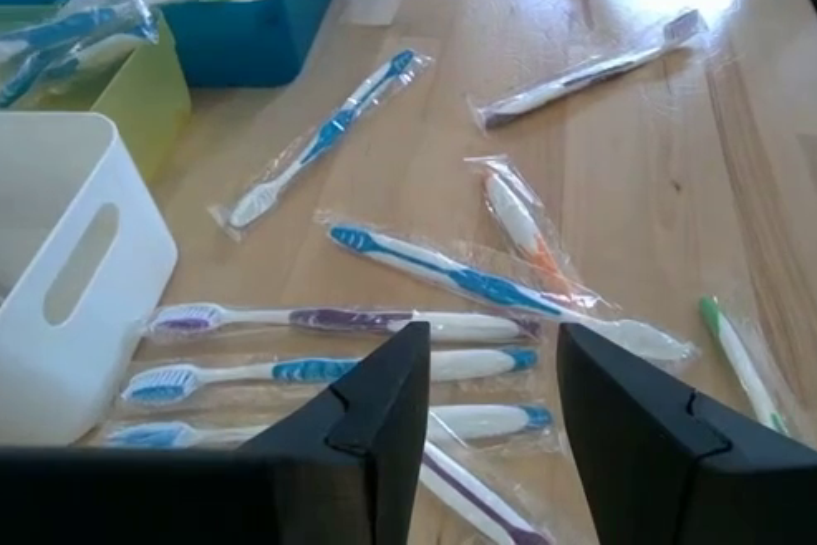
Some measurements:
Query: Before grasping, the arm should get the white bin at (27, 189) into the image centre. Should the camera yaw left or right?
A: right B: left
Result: B
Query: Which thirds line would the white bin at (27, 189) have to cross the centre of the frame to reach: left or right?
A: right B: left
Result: A
